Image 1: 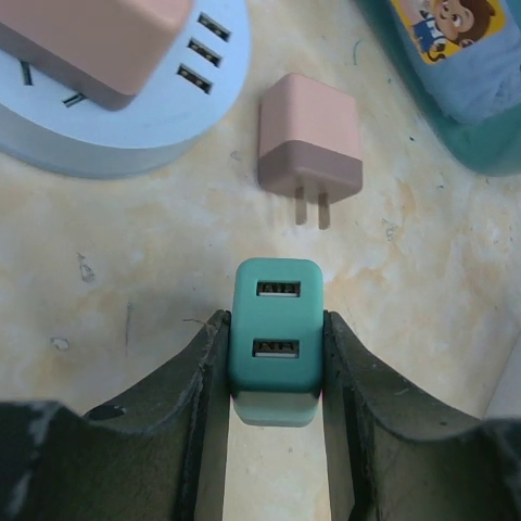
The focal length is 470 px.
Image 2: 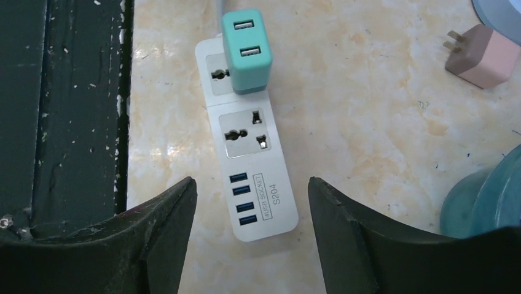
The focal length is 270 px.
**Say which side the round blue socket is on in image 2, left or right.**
right

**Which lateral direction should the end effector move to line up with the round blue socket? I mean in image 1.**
left

